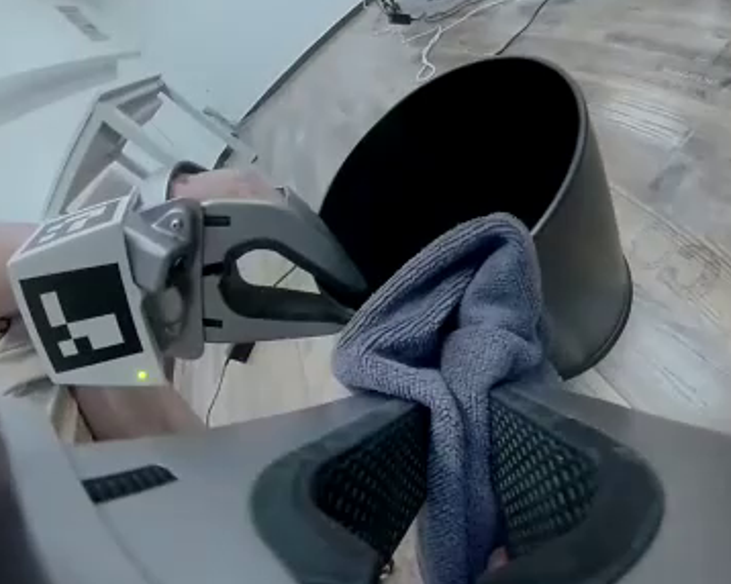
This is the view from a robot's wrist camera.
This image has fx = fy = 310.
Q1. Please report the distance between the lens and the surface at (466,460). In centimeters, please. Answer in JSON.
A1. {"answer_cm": 10.3}

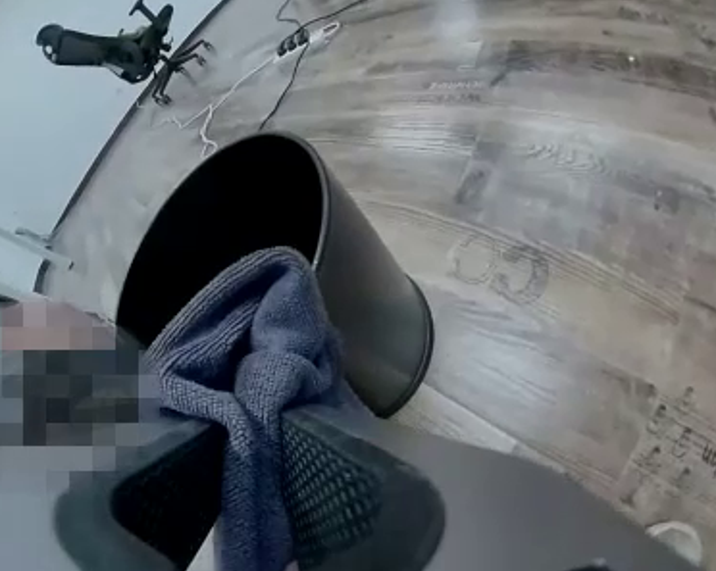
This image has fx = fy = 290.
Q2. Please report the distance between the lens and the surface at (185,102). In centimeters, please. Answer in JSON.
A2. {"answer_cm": 124.7}

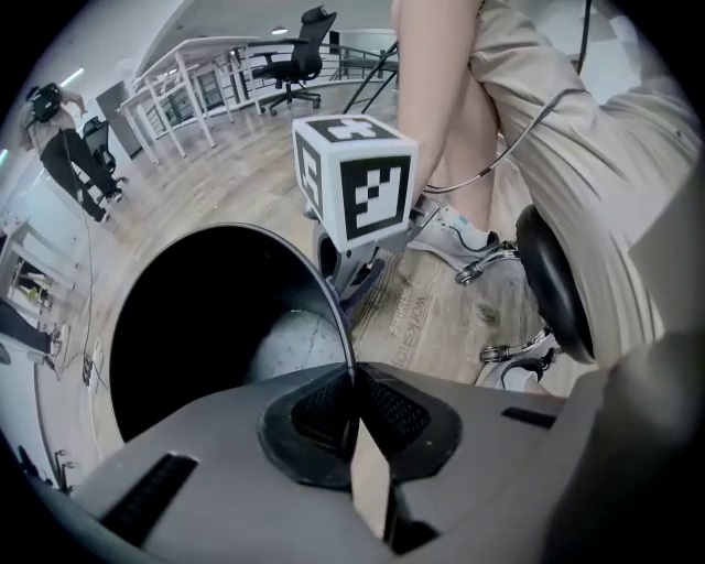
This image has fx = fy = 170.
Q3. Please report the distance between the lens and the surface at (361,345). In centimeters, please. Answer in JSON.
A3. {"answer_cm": 31.3}

